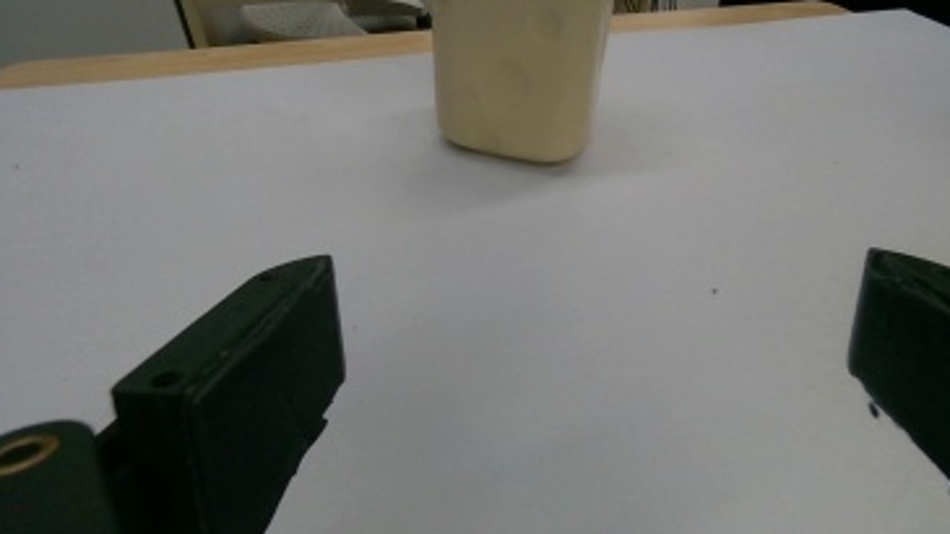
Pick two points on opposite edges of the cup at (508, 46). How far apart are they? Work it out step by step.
Real span ≈ 8.4 cm
Opposite edges: (433, 46), (605, 46)
Apparent span = 605 - 433 = 172 px
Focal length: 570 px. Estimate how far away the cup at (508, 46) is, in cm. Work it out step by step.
Distance from the camera = focal length · real span / apparent span = 570 · 8.4 / 172 = 27.8 cm
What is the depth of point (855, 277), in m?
0.263
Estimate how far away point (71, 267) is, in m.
0.229
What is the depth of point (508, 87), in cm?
27.6
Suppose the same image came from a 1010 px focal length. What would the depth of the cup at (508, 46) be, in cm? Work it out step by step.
Distance from the camera = focal length · real span / apparent span = 1010 · 8.4 / 172 = 49.3 cm
